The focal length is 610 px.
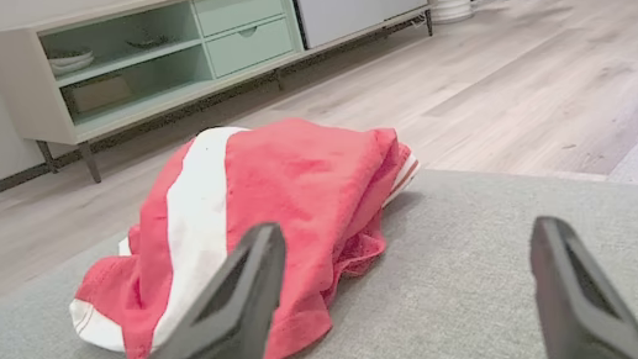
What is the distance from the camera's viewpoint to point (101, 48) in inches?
88.22

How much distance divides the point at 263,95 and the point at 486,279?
8.023ft

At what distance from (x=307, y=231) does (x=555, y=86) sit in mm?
1759

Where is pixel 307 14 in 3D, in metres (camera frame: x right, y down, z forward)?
(-0.040, -0.676, 2.527)

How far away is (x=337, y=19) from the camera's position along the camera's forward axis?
264.6 centimetres

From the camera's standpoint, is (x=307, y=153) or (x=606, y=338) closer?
(x=606, y=338)

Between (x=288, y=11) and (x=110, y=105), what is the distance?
0.77 m

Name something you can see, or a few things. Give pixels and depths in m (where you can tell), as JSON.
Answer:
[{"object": "garment", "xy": [252, 215]}, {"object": "TV cabinet", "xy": [203, 43], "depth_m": 2.228}]

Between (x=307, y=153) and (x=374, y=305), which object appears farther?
(x=307, y=153)

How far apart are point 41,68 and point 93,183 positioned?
383 mm

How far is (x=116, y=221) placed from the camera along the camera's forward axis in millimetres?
1707

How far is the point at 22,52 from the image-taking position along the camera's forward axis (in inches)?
77.75

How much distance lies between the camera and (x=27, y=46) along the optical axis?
1.95m

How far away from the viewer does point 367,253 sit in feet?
1.31

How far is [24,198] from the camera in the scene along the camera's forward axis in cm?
208.5

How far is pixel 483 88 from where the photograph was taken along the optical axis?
206.0 cm

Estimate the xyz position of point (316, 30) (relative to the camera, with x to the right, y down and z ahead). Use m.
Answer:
(-0.005, -0.621, 2.566)

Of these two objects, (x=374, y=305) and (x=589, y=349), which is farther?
(x=374, y=305)
